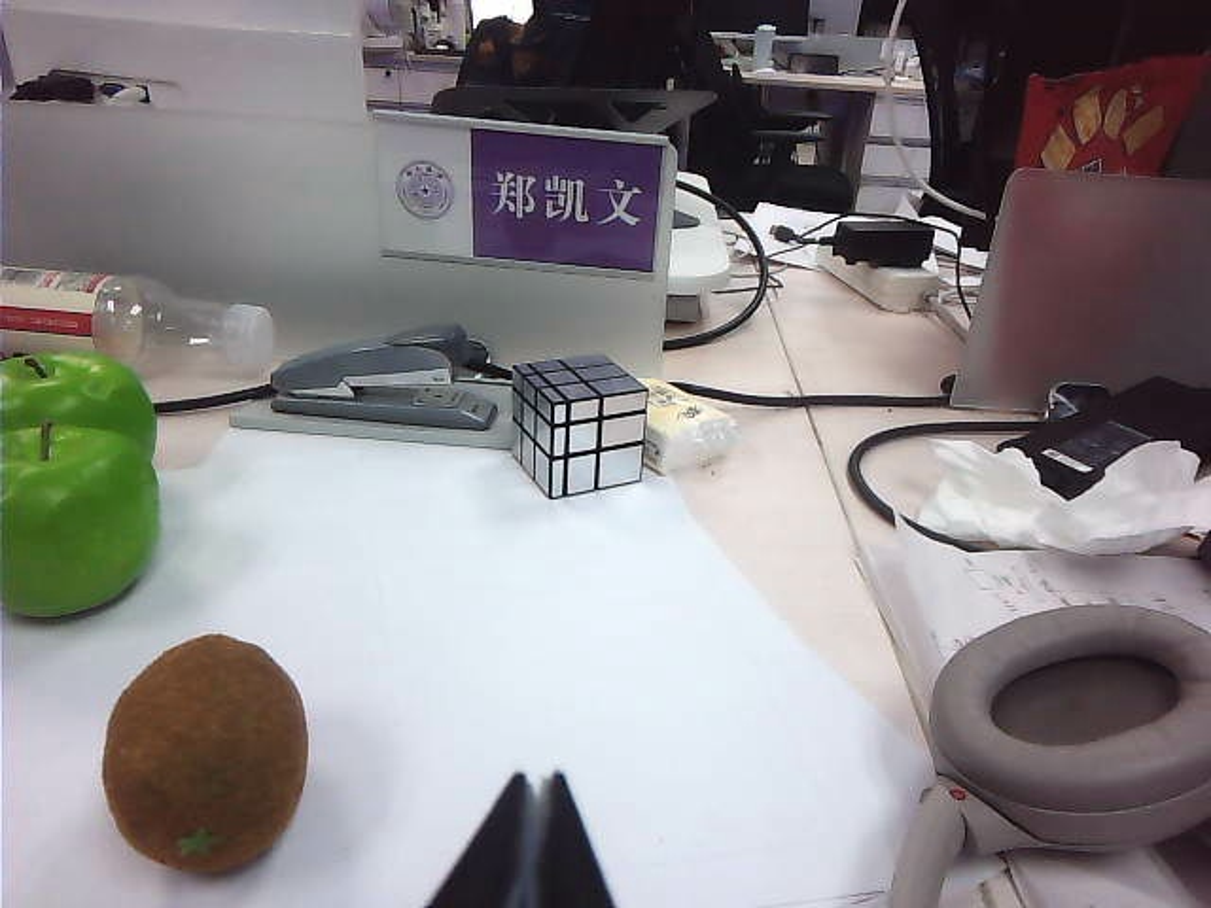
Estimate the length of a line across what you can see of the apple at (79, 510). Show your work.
Physical size ≈ 7.6 cm
Edges: (79, 426), (79, 610)
Size in the image = 610 − 426 = 184 px
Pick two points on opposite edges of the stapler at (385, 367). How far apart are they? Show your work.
Physical size ≈ 5.1 cm
Edges: (382, 420), (387, 337)
Size in the image = √((387 − 382)² + (420 − 337)²) = 83 px
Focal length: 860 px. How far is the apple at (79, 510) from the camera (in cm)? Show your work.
Distance = focal length × physical size ÷ size in the image = 860 × 7.6 ÷ 184 = 35.5 cm
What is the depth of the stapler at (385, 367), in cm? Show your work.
Distance = focal length × physical size ÷ size in the image = 860 × 5.1 ÷ 83 = 52.8 cm
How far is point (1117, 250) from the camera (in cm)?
56.0
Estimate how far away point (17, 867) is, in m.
0.26
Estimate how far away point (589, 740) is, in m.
0.32
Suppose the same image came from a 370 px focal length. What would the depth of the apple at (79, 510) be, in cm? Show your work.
Distance = focal length × physical size ÷ size in the image = 370 × 7.6 ÷ 184 = 15.3 cm
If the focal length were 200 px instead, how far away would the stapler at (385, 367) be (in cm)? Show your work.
Distance = focal length × physical size ÷ size in the image = 200 × 5.1 ÷ 83 = 12.3 cm
